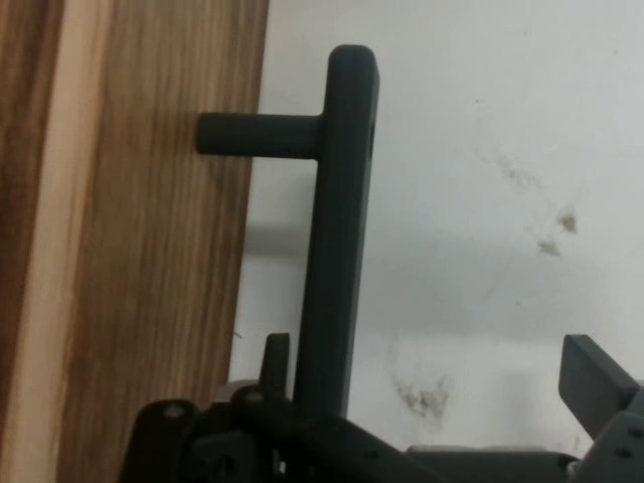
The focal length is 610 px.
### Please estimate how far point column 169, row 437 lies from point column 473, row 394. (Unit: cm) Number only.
15.2

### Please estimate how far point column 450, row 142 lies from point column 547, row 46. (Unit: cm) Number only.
5.2

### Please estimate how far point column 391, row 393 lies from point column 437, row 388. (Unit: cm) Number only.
1.8

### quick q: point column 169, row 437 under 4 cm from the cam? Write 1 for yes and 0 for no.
0

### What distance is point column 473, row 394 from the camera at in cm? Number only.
23.4

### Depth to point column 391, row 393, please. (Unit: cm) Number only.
24.1

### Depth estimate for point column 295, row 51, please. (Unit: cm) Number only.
26.5

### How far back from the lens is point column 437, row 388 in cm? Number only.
23.7

